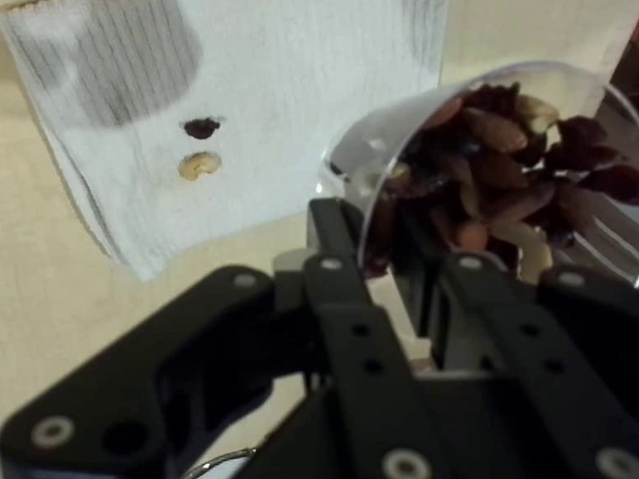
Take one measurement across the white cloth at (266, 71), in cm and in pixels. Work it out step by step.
Physical size ≈ 23.3 cm
Edge pixels: (51, 154), (448, 1)
Apparent size = √((448 − 51)² + (154 − 1)²) = 425 px
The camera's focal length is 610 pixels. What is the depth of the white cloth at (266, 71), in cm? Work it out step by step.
Depth = focal length × physical size ÷ apparent size = 610 × 23.3 ÷ 425 = 33.4 cm
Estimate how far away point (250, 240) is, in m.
0.432
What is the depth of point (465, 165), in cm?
16.3
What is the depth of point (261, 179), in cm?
38.1
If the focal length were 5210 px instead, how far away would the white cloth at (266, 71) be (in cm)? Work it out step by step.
Depth = focal length × physical size ÷ apparent size = 5210 × 23.3 ÷ 425 = 285.6 cm
